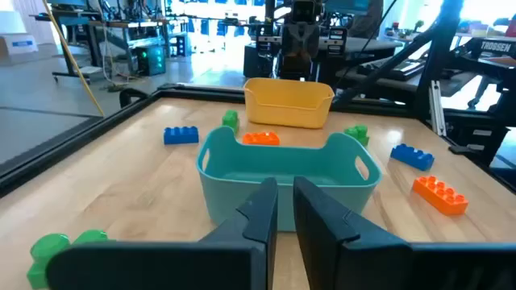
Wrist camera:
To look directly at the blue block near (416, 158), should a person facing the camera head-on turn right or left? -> left
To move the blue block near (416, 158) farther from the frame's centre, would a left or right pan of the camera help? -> left
